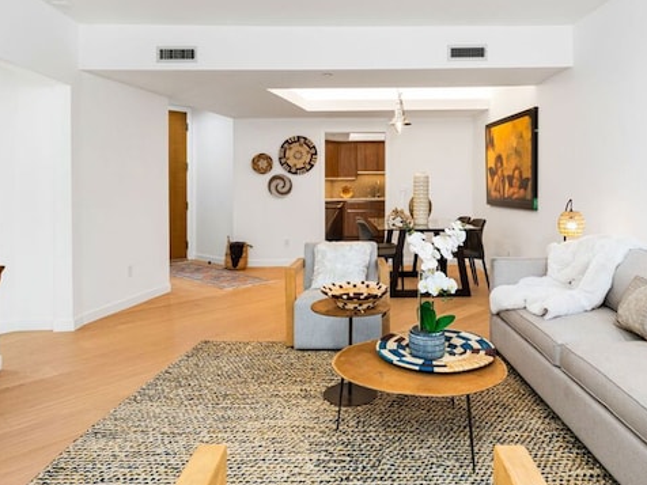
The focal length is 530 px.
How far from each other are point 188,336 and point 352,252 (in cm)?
157

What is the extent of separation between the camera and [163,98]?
6.22m

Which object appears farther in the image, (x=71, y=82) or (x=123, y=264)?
(x=123, y=264)

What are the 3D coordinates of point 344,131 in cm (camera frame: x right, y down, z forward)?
(34, -181, 853)

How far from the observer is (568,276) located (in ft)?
11.6

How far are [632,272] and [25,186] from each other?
15.7ft

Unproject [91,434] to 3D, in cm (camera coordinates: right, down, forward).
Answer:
(-116, 96, 266)

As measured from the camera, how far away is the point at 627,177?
12.8 ft

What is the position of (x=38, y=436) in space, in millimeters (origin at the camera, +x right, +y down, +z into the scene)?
(-1428, 976, 2680)

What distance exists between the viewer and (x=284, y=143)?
8.51 meters

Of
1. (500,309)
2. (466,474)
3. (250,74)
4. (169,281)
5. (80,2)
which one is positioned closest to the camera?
(466,474)

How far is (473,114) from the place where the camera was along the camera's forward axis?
7.90 metres

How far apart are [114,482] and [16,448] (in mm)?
703

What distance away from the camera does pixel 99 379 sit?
348 centimetres

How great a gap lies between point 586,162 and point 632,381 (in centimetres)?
294

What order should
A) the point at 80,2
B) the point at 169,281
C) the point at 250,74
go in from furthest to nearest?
the point at 169,281 → the point at 250,74 → the point at 80,2

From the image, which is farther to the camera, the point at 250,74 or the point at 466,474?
the point at 250,74

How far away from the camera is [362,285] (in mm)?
3572

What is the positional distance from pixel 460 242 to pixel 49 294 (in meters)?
3.88

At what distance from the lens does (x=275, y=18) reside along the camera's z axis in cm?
455

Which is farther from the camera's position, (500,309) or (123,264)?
(123,264)

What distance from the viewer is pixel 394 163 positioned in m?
8.42

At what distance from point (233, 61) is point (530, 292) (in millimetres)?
3248
